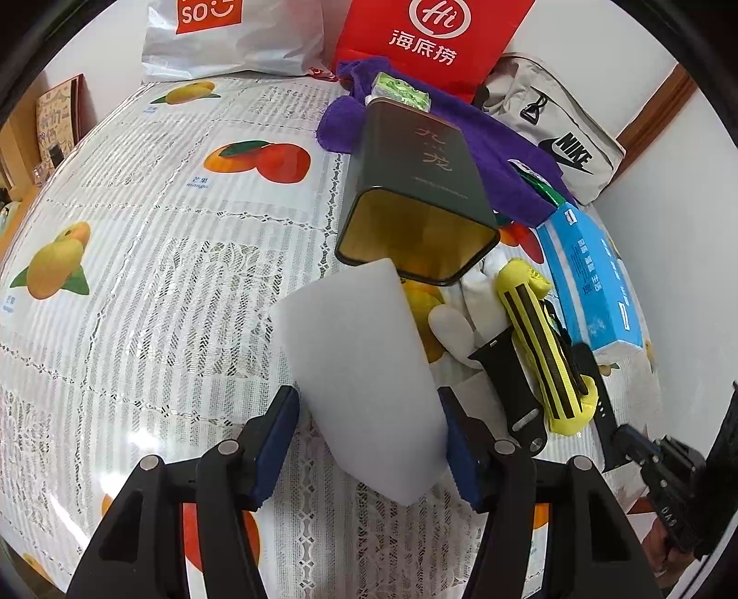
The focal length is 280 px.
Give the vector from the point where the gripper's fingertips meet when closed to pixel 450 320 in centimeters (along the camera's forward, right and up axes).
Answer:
(2.9, 5.0, 3.5)

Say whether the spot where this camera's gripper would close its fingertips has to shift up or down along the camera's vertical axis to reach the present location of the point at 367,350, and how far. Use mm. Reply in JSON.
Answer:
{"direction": "up", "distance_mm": 23}

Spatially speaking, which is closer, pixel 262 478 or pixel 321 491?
pixel 262 478

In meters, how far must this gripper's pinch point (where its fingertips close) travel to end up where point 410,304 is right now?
0.07

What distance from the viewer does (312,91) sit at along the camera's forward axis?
25.3cm

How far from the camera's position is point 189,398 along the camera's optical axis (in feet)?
0.36

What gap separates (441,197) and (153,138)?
0.25m

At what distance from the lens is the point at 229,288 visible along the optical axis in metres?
0.14

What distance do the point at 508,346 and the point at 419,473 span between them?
86 mm

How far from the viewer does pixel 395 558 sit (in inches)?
4.14

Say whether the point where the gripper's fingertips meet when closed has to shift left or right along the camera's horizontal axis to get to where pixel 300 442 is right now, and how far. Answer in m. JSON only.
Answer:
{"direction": "left", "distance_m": 0.029}

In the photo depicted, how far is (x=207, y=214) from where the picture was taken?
0.15 m

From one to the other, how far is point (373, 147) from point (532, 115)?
401 mm

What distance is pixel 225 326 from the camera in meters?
0.13

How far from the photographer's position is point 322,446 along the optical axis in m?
0.12

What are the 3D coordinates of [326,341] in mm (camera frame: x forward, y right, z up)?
(107, -15, -8)

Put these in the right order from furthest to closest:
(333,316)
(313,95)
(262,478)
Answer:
1. (313,95)
2. (333,316)
3. (262,478)

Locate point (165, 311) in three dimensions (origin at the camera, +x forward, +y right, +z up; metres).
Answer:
(0.120, -0.102, 0.004)

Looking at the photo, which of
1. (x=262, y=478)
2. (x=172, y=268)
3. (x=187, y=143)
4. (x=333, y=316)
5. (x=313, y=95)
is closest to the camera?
(x=262, y=478)

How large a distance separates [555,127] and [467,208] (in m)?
0.41

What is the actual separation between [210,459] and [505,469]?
0.08 metres

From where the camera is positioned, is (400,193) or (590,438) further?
(590,438)

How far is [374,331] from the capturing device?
10.6 cm

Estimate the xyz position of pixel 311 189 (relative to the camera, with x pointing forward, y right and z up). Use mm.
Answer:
(182, -37, 92)

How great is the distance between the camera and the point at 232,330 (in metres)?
0.13

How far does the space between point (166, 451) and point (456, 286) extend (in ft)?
0.65

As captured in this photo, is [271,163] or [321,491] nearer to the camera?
[321,491]
